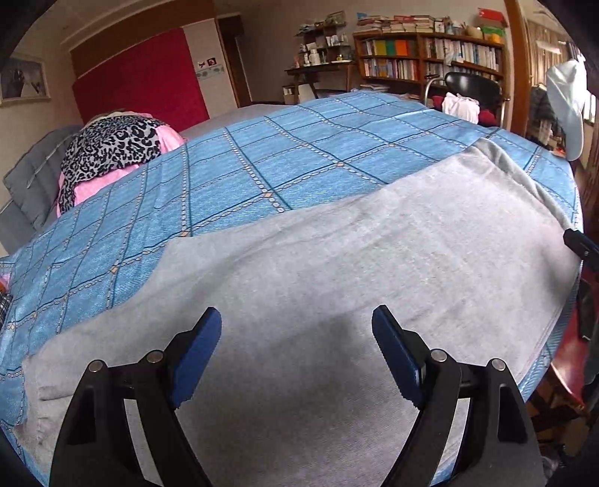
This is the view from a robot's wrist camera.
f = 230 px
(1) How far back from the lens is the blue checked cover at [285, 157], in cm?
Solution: 41.2
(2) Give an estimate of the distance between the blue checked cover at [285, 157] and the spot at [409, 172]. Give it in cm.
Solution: 22.6
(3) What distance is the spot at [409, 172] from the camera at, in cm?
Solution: 30.2
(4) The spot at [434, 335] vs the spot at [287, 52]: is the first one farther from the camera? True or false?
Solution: false
